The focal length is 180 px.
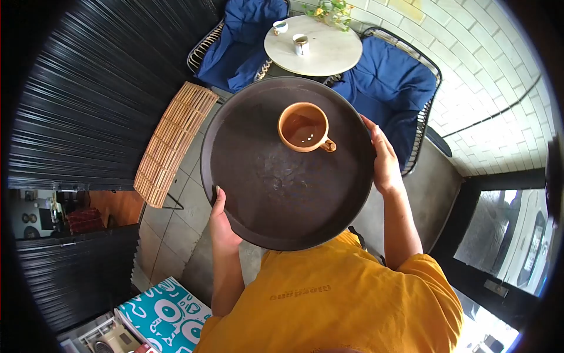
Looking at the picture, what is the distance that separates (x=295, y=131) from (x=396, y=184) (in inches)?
8.19

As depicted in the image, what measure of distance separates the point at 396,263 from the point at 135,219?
2406 mm

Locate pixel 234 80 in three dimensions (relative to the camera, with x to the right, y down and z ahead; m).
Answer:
(-0.323, -0.662, 1.011)

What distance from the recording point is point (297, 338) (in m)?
0.140

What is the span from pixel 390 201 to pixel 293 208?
0.193 meters

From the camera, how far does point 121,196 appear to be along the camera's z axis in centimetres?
163.4

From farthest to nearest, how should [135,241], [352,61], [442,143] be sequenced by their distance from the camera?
[135,241] > [442,143] > [352,61]

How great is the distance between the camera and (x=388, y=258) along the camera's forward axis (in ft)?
1.101

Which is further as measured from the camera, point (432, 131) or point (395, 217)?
point (432, 131)

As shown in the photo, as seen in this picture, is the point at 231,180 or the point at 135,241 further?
the point at 135,241

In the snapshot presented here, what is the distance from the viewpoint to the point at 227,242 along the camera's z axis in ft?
1.122

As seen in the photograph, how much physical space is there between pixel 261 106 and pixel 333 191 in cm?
22.1

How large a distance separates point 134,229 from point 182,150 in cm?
145.2

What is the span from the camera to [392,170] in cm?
27.2

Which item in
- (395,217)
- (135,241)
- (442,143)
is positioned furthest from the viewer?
(135,241)

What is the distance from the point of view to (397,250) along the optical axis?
30.6cm

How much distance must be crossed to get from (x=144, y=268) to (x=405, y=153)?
2.769m

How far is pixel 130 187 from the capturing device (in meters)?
1.228

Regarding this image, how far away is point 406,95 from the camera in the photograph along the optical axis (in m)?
0.821

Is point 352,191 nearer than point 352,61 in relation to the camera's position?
Yes

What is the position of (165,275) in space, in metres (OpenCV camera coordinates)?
(-1.326, 1.036, 1.481)

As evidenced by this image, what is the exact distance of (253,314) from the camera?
0.195 meters

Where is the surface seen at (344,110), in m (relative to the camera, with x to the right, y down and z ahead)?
(0.116, -0.139, 0.320)
